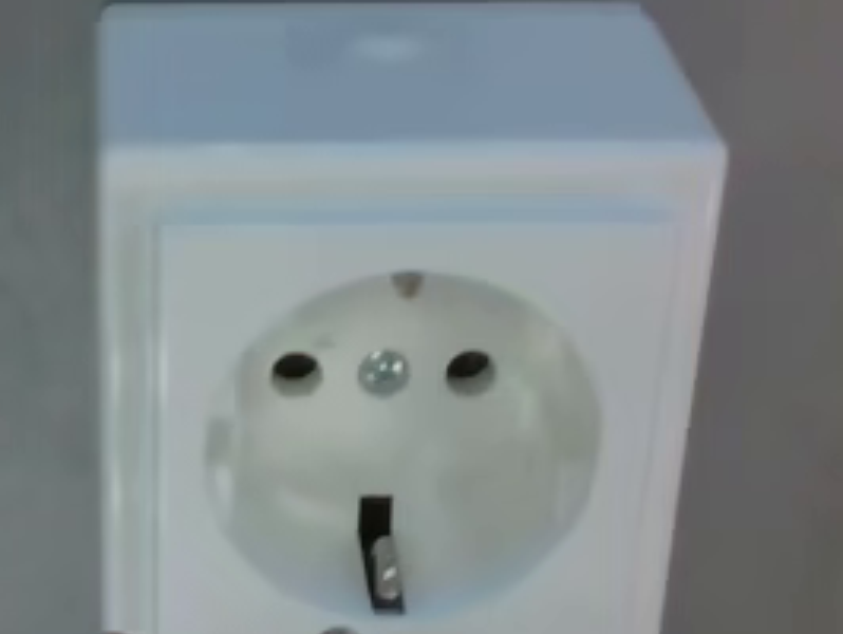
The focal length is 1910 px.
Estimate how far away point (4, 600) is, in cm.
26.2
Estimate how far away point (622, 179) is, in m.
0.185
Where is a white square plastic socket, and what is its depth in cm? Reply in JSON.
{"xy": [407, 236], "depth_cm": 18.4}
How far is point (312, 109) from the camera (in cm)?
19.3
